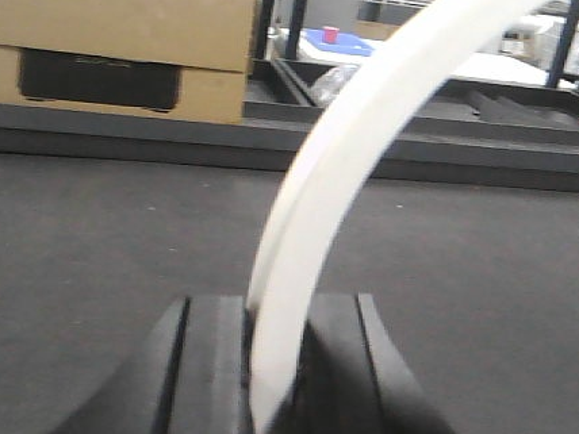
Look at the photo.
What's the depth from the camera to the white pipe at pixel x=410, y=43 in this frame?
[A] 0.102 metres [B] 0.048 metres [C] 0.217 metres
A
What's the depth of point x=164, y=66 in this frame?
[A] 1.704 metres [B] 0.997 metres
B
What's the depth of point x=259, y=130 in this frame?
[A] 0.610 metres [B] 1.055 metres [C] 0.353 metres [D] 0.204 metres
B
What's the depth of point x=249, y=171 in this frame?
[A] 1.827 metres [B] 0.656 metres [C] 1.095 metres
C
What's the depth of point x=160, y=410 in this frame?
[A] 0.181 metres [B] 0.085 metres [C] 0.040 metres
B
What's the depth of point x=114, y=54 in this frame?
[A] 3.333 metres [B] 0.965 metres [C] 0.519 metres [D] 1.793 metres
B
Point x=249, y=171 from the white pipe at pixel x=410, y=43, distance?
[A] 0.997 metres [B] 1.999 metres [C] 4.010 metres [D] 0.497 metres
A
